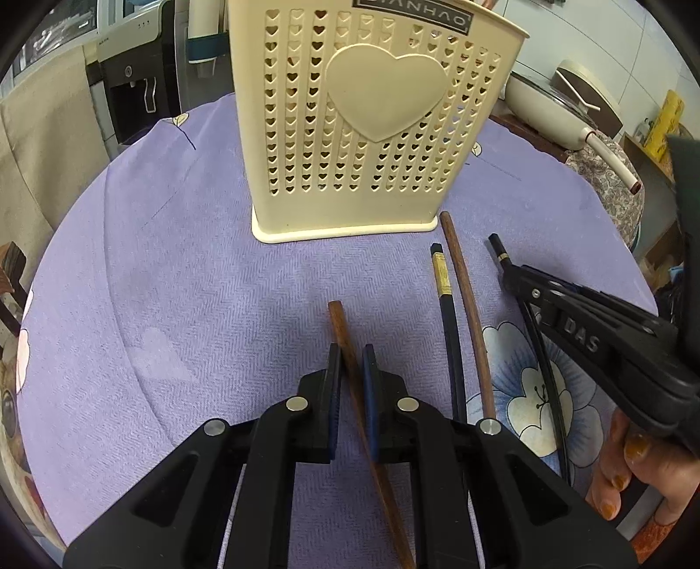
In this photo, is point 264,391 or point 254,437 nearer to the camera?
point 254,437

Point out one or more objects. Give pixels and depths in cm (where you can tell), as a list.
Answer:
- water dispenser [131, 83]
- brown wooden chopstick [339, 319]: 13.8 cm
- gold band [442, 280]
- cream perforated utensil holder [359, 127]: 11.1 cm

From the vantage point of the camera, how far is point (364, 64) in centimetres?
8.3

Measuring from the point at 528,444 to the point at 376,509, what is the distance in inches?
3.67

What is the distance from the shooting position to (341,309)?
0.142 m

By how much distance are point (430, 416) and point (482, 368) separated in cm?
7.8

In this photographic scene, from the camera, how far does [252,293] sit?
14.2 cm

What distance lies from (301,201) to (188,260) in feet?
0.265

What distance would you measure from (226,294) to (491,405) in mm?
157

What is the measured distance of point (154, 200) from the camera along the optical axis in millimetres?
173

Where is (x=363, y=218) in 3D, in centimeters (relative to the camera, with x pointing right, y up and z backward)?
(0.9, 4.1, -16.9)

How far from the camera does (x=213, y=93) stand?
0.545 meters

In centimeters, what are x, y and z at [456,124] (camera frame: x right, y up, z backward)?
(5.7, 8.4, -11.7)

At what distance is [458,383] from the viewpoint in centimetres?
12.5

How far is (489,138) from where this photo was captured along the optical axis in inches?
13.04

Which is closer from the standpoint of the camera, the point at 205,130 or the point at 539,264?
the point at 539,264

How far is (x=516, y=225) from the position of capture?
0.699 feet

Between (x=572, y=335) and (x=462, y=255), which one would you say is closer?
(x=572, y=335)
